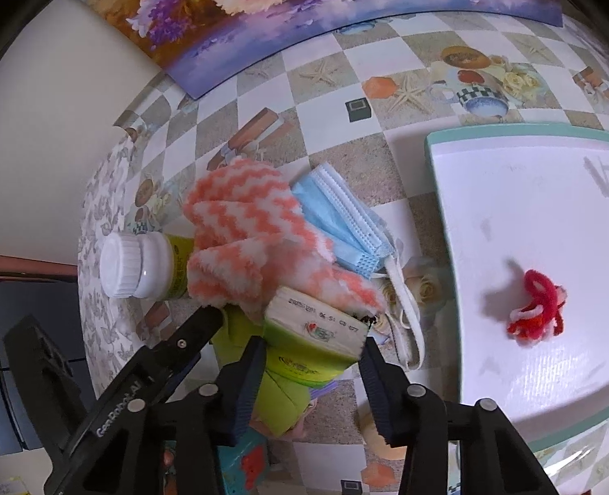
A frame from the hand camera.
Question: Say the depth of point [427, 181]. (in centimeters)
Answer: 16.7 centimeters

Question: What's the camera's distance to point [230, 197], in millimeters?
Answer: 175 millimeters

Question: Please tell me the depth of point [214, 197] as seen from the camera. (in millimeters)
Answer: 178 millimeters

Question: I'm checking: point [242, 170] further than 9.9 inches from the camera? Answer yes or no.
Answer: No

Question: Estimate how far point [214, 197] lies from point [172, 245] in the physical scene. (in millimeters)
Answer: 54 millimeters

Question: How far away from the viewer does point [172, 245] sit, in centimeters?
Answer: 18.7 centimeters

